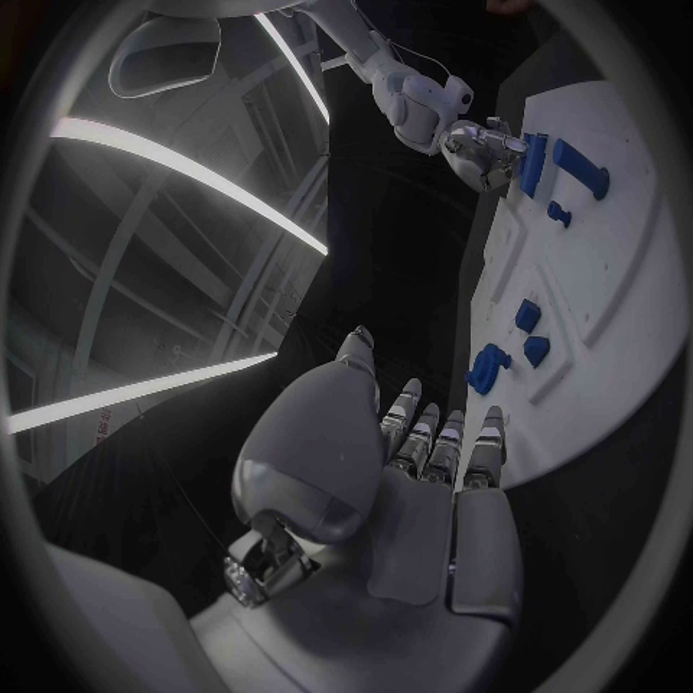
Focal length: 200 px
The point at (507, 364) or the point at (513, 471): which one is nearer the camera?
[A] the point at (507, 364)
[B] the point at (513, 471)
B
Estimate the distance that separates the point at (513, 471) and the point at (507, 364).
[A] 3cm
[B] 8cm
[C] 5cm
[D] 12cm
B
